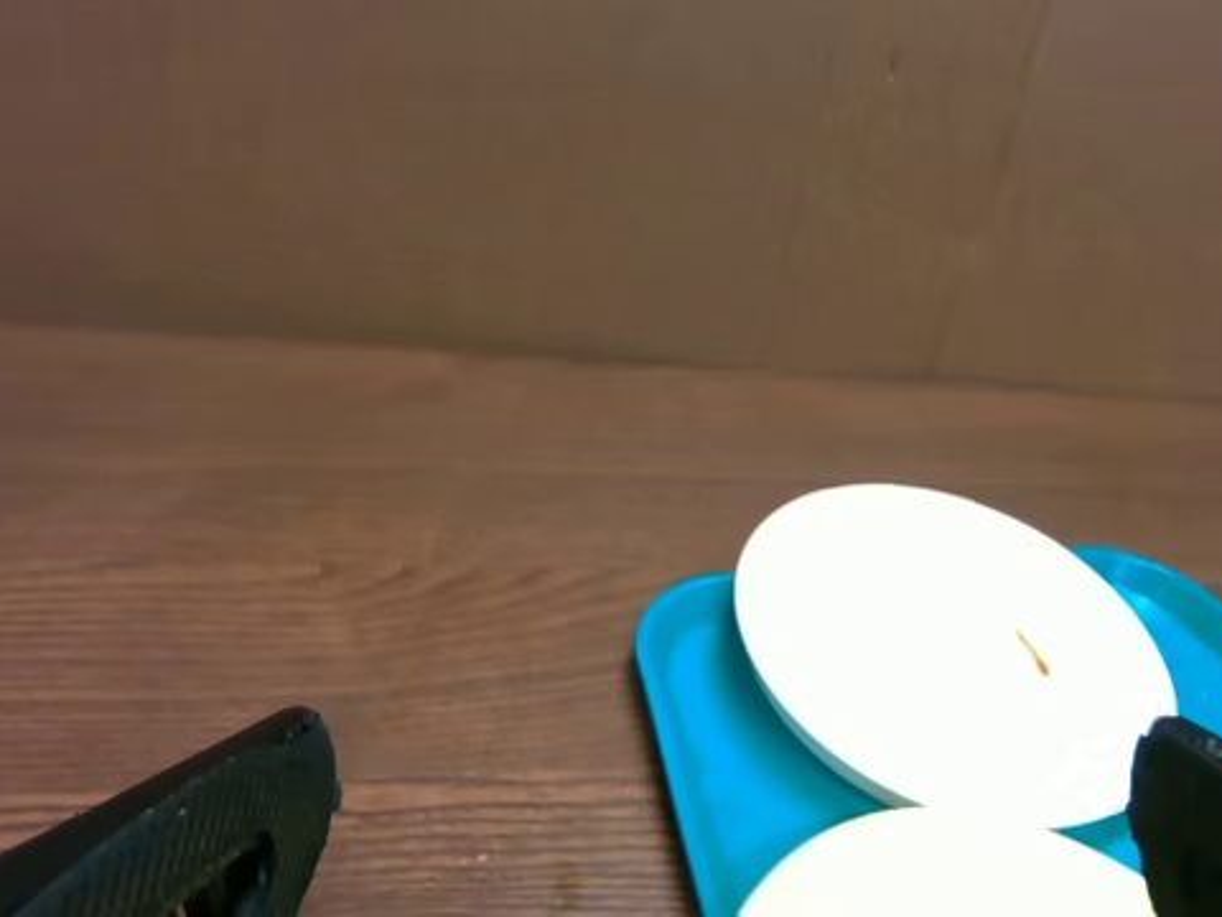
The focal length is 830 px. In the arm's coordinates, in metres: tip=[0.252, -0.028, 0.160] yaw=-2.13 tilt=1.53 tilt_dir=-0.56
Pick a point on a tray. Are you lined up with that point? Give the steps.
Tray: pixel (709, 742)
Where the gripper would land if lowered straight down: below the picture
Offset right in the picture ≈ 0.018 m
Offset up in the picture ≈ 0.156 m
Picture right, in the arm's axes = (cos(yaw), sin(yaw)) = (cos(-2.13), sin(-2.13)) = (-0.531, -0.848)
Picture up, in the arm's axes = (-sin(yaw), cos(yaw)) = (0.848, -0.531)
Move = offset right × picture right + offset up × picture up = 0.018 × (-0.531, -0.848) + 0.156 × (0.848, -0.531) = (0.123, -0.098) m
New position = tip + move = (0.252, -0.028) + (0.123, -0.098) = (0.375, -0.126) m
Distance to move = √(0.123² + (-0.098)²) = 0.157 m
Lined up (within 0.02 m)? 0.157 ≥ 0.02, so no
